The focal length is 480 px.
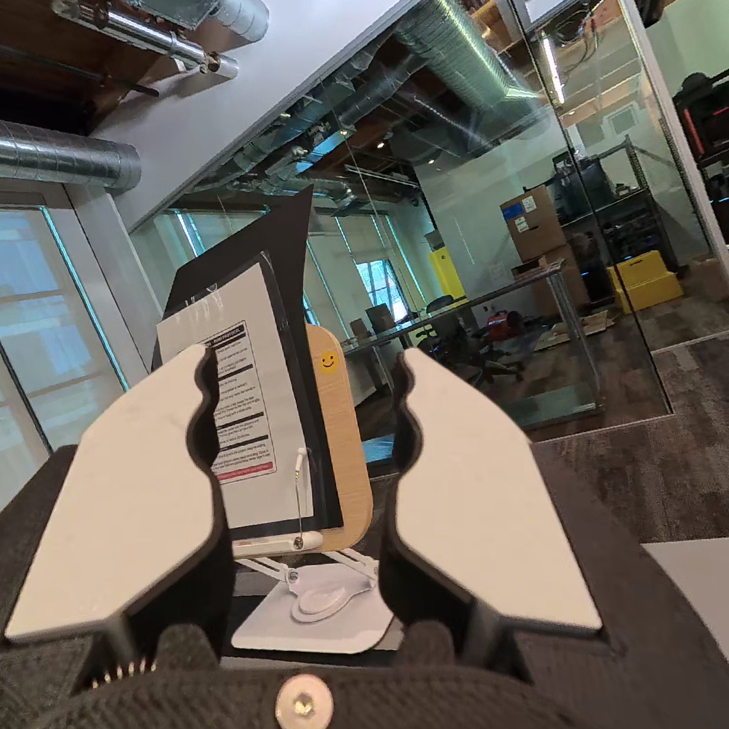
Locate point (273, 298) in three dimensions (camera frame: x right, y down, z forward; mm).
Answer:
(-103, -72, 514)

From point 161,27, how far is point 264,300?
8.607 ft

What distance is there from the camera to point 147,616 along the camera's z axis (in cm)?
6.1

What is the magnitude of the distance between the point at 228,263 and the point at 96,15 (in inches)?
88.04

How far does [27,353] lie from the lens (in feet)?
9.84

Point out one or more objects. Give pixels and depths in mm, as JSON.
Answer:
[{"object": "board", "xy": [266, 421], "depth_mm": 524}]

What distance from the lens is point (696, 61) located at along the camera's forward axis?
4.55 m

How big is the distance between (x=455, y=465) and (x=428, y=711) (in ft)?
0.14

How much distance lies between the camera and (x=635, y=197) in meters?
4.76

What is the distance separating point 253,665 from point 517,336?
4.79 meters

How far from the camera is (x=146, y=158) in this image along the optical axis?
331.6 cm

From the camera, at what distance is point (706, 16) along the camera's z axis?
4.23 meters

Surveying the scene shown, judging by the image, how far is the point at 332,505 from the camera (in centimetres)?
47.0

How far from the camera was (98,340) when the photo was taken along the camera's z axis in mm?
3485

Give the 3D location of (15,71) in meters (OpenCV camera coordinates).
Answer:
(-2.286, -1.908, 2.897)
